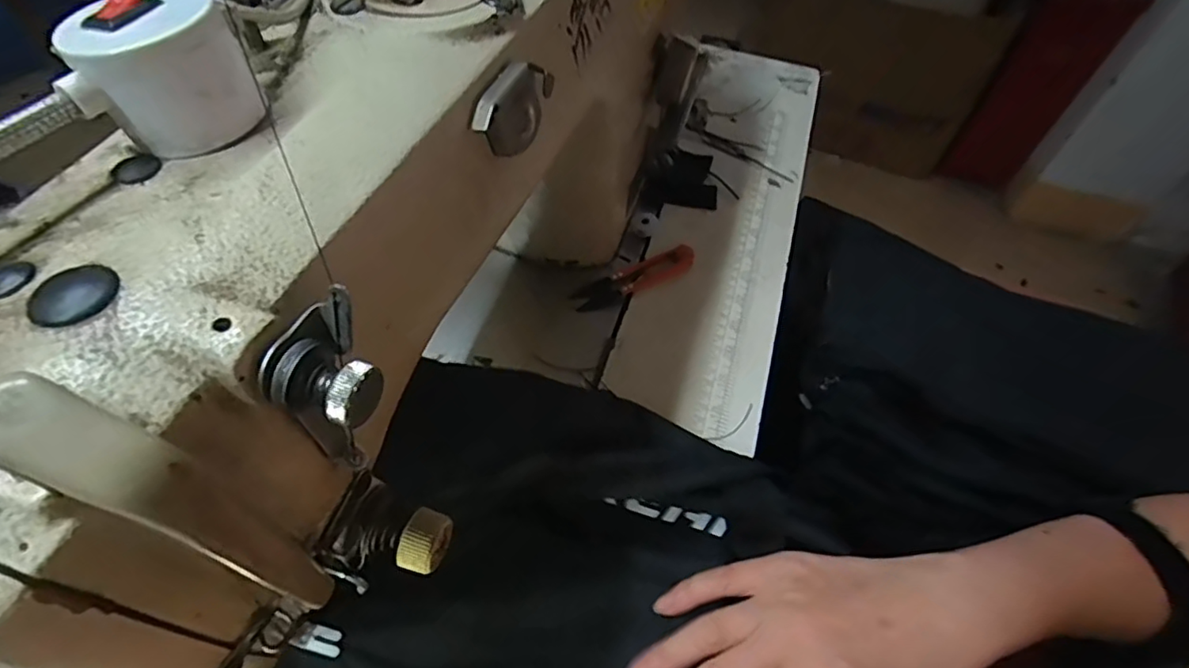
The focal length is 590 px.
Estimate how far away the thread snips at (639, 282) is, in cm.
45.4
